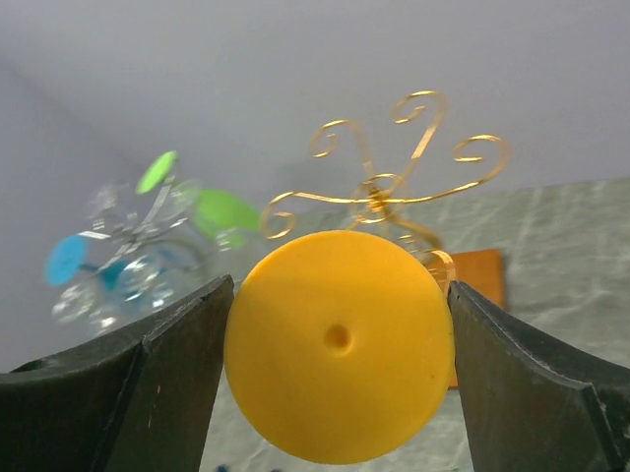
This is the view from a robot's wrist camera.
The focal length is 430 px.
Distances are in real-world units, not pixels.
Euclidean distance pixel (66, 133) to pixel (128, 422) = 94.1 centimetres.
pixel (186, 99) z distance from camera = 77.0 centimetres.
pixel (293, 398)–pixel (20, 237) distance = 84.4 centimetres.
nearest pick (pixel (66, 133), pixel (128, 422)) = Pixel (128, 422).
